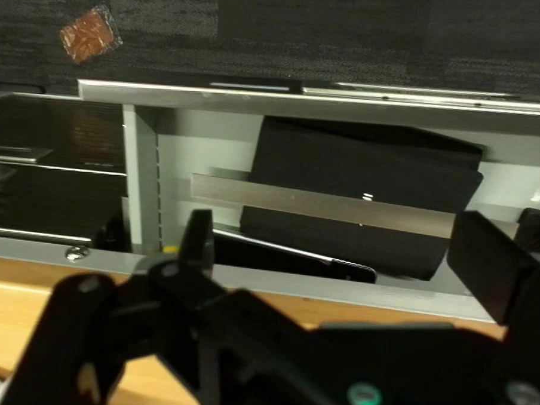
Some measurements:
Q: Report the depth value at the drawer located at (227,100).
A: about 15.2 inches
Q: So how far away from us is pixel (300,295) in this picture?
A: about 15.3 inches
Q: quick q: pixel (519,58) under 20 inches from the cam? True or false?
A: false
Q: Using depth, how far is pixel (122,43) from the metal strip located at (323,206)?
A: about 44.7 inches
